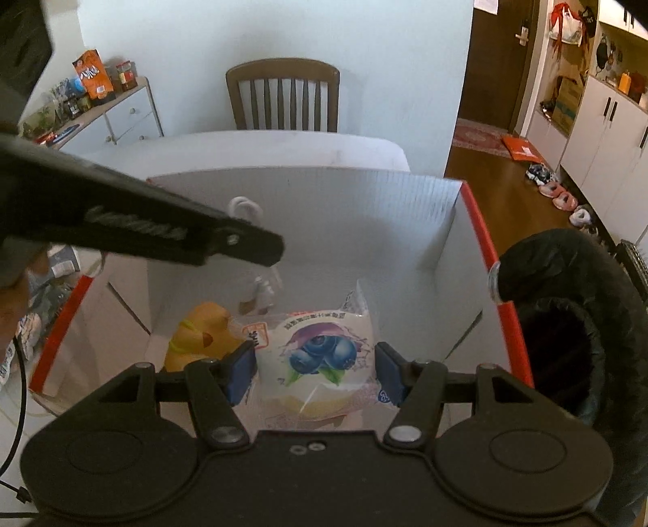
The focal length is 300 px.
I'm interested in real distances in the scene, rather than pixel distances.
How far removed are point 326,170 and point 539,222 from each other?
1858 millimetres

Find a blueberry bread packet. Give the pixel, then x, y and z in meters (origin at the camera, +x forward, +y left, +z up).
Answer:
(319,352), at (0.126, -0.001, -0.032)

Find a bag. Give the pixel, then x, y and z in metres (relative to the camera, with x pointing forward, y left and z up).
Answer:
[567,324], at (0.286, -0.322, -0.062)

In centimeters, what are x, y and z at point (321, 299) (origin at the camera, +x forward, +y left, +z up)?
(27.5, -0.4, -2.1)

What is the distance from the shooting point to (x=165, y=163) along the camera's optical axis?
1.520 ft

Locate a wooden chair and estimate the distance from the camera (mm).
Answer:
[283, 69], 890 mm

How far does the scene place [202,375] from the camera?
0.271ft

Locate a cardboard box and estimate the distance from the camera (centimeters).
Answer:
(478, 226), 18.4 centimeters

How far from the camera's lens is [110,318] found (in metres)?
0.194

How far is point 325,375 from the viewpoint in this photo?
0.401 ft

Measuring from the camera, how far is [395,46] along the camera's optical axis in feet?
2.623

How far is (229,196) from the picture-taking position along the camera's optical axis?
24.9 centimetres

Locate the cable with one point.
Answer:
[242,204]

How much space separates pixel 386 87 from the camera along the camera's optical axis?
93.5cm

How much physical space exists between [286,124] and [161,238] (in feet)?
3.864

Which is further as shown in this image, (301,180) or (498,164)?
(498,164)

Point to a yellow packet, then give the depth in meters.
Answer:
(199, 340), 0.201 meters

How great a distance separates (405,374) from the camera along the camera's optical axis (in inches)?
3.68

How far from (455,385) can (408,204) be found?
0.605 feet

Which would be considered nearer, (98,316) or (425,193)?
(98,316)

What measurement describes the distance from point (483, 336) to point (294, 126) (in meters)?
1.132

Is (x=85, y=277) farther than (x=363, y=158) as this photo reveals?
No

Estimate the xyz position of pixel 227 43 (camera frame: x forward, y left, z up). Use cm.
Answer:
(84.4, 33.6, 87.4)
